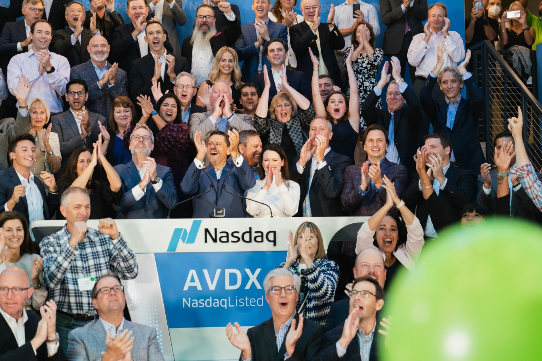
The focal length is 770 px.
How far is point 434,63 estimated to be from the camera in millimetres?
7880

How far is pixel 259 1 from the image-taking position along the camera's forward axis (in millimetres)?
8059

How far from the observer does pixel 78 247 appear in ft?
16.6

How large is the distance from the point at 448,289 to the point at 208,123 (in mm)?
4144

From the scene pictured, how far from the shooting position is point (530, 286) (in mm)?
2789

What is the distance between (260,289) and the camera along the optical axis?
5.10 metres

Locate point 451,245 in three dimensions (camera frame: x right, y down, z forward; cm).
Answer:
(72, 26, 306)

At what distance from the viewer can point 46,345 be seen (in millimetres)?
4652

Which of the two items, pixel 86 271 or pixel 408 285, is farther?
pixel 86 271

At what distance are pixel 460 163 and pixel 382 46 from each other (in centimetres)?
225

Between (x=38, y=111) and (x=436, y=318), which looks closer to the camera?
(x=436, y=318)

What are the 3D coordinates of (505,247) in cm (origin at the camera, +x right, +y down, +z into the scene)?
(90, 25, 292)

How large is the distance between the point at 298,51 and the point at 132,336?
414cm

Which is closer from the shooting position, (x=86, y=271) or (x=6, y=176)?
(x=86, y=271)

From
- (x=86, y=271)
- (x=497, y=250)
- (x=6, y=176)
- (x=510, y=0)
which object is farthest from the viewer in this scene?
(x=510, y=0)

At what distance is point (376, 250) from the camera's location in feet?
16.7

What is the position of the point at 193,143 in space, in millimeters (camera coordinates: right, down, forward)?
(-683, -323, 6784)

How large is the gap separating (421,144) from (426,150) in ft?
3.05

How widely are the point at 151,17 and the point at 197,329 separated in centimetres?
439

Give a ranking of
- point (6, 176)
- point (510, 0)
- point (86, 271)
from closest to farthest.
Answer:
point (86, 271) < point (6, 176) < point (510, 0)

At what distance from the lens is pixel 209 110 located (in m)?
7.11

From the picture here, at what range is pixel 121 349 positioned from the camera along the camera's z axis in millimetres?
4477

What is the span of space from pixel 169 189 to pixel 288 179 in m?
0.91
